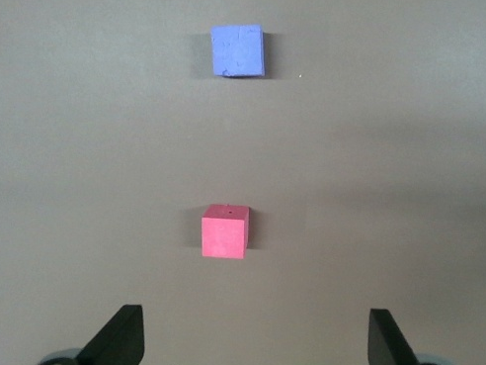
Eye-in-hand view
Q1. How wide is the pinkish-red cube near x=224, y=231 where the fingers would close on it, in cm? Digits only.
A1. 6.5

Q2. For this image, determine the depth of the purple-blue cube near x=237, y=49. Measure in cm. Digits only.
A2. 47.6

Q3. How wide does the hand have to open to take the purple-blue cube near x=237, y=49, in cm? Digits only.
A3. 6.5

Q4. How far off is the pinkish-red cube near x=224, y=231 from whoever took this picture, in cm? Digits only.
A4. 53.6

